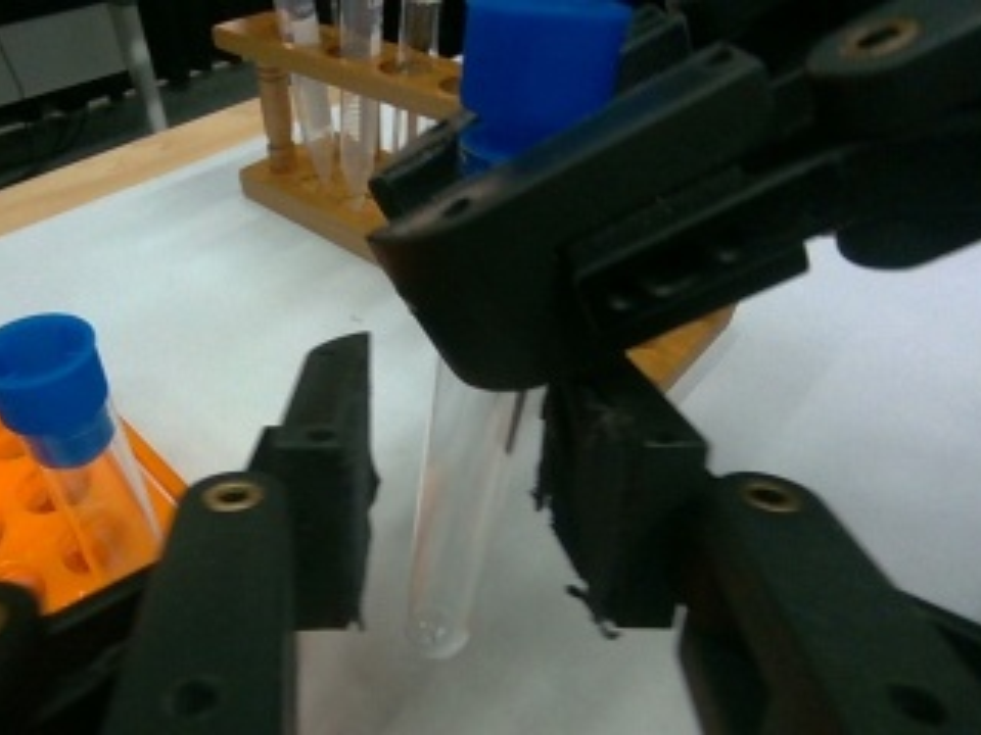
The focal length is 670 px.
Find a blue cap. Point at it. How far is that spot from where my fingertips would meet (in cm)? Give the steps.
Where the fingertips would meet: at (455, 413), depth: about 11.4 cm
Blue cap: at (35, 359), depth: about 9.3 cm
Forward = object depth - fingertip depth = 9.3 - 11.4 = -2.1 cm
Right of the fingertips: about -6.1 cm
Down from the fingertips: about -0.9 cm
Straight-line distance = sqrt(forward^2 + right^2 + down^2) = sqrt((-2.1)^2 + (-6.1)^2 + (-0.9)^2) = 6.5 cm
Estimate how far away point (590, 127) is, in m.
0.064
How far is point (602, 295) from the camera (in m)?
0.069
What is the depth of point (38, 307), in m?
0.290
